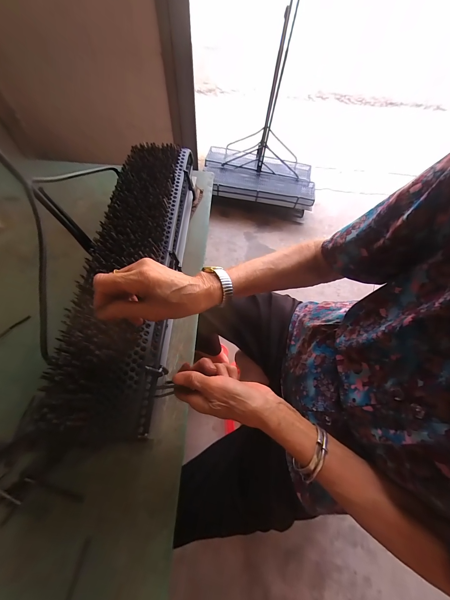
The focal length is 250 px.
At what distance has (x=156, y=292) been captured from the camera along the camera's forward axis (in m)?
0.27

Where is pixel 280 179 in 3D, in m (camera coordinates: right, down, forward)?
(0.322, -0.697, 1.419)

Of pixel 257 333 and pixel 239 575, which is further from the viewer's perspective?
pixel 239 575

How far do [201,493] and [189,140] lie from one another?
1666 mm

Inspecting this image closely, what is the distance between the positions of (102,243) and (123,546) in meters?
0.45

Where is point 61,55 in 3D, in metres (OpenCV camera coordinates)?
(-0.690, -1.031, 1.039)

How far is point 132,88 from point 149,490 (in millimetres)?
1513

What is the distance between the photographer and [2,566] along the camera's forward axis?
32.0cm

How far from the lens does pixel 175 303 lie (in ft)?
0.93

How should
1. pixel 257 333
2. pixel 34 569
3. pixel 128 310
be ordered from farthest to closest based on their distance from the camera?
1. pixel 257 333
2. pixel 34 569
3. pixel 128 310

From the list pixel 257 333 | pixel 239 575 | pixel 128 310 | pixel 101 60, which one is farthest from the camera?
pixel 101 60

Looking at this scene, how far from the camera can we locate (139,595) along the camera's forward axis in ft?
1.02

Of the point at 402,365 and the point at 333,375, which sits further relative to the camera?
the point at 333,375

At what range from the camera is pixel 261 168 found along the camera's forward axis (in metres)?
1.46

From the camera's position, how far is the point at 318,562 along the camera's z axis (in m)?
0.78

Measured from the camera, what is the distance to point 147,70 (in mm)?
1040

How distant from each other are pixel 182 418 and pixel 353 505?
0.828ft

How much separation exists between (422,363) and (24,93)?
71.56 inches

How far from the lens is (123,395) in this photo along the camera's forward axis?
0.34 meters

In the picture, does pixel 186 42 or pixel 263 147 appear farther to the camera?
pixel 263 147

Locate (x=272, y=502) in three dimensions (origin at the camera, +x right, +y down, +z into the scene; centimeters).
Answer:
(8.3, 35.1, 42.7)

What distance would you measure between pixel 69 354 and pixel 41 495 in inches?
8.34

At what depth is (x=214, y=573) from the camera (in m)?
0.77
